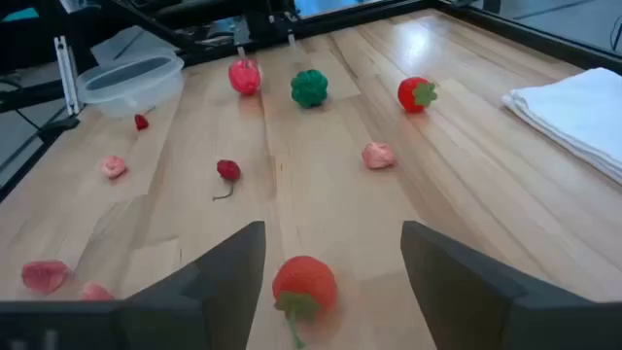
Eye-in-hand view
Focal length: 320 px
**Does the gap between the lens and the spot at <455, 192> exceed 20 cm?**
Yes.

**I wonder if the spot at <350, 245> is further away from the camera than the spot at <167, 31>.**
No.

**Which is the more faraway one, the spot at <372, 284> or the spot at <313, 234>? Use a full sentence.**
Of the spot at <372, 284> and the spot at <313, 234>, the more remote from the camera is the spot at <313, 234>.

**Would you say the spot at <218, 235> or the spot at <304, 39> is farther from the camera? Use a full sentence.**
Comparing how far the spot at <218, 235> and the spot at <304, 39> are from the camera, the farther is the spot at <304, 39>.

